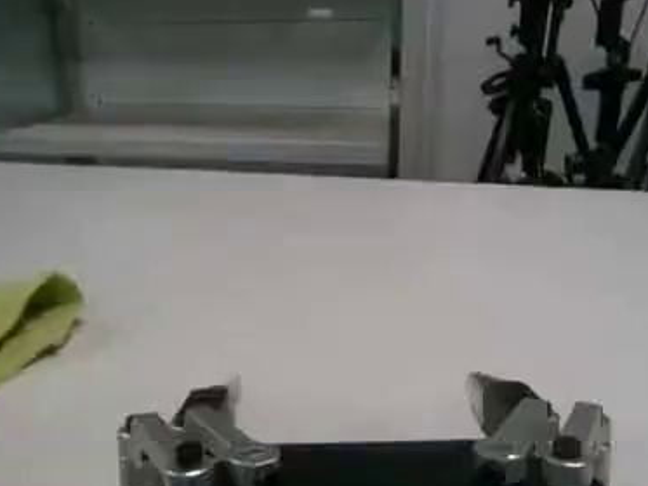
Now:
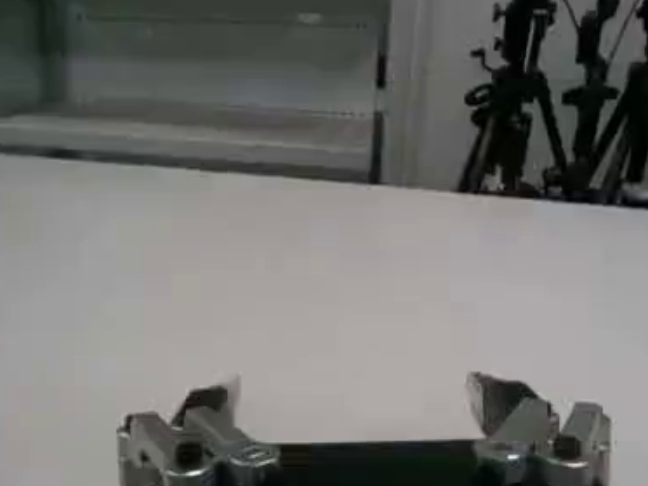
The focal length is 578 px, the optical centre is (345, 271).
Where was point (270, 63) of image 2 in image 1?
[282, 61]
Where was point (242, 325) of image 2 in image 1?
[261, 330]
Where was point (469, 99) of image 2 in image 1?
[487, 88]
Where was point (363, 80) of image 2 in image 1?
[377, 74]
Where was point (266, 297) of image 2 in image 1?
[286, 300]
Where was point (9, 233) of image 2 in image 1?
[24, 243]
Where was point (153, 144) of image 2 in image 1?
[168, 148]
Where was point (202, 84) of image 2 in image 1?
[215, 85]
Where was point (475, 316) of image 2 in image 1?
[505, 313]
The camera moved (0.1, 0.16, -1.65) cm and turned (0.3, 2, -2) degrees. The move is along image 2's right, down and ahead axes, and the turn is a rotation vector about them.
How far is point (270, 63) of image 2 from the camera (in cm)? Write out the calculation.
Same point in image 1: (282, 61)
Lens distortion: small
With the camera's turn undone = (282, 61) rotated by (-0.3, -2, 2) degrees = (269, 61)
Parallax in y = 61 - 63 = -2 px, too small to triangulate
Depth ≈ 141.1 cm
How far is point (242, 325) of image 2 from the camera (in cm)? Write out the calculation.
Same point in image 1: (261, 330)
Lens distortion: small
With the camera's turn undone = (261, 330) rotated by (-0.3, -2, 2) degrees = (238, 330)
Parallax in y = 330 - 325 = 5 px, too small to triangulate
Depth ≈ 35.4 cm
